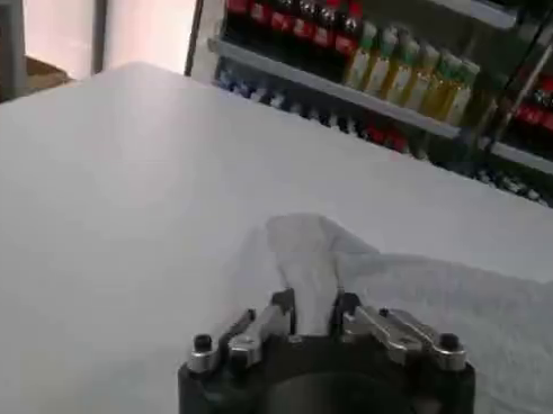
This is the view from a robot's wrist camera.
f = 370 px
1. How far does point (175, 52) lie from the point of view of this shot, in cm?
roughly 186.0 cm
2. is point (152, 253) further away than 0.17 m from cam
yes
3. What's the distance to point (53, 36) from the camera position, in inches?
roughly 75.2 in
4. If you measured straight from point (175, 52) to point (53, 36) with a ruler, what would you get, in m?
roughly 0.628 m
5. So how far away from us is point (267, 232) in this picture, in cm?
roughly 28.3 cm
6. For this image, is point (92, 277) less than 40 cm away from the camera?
yes
